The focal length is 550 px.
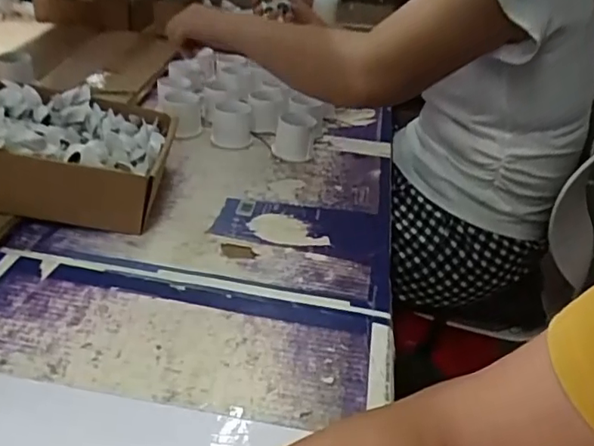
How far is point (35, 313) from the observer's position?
454 millimetres

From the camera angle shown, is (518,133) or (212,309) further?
(518,133)

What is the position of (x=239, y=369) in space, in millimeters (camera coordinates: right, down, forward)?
(-45, 113, 427)

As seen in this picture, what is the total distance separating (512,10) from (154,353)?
529mm

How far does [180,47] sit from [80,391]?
0.611m

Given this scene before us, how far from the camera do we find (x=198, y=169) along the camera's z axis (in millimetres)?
705

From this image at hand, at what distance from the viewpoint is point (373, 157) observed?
2.616 feet

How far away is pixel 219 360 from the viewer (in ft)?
1.420

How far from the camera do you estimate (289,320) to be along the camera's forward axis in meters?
0.476

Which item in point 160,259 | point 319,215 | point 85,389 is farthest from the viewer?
point 319,215

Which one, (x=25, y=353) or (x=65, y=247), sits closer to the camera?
(x=25, y=353)

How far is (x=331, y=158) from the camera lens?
77.2cm

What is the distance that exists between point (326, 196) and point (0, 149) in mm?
349

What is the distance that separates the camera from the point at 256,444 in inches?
14.71

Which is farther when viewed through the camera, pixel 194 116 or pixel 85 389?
pixel 194 116

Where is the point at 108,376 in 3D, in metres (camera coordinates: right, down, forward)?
(-0.138, 0.112, 0.406)

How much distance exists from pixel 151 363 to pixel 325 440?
167mm

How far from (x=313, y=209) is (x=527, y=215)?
0.355 m

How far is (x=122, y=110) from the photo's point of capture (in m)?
0.645

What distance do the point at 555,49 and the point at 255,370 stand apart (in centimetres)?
55.2

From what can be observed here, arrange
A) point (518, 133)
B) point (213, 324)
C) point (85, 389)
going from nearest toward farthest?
point (85, 389), point (213, 324), point (518, 133)

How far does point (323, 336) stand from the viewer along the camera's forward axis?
0.464 m

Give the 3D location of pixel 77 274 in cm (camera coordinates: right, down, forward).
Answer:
(-19.7, 4.6, 49.6)
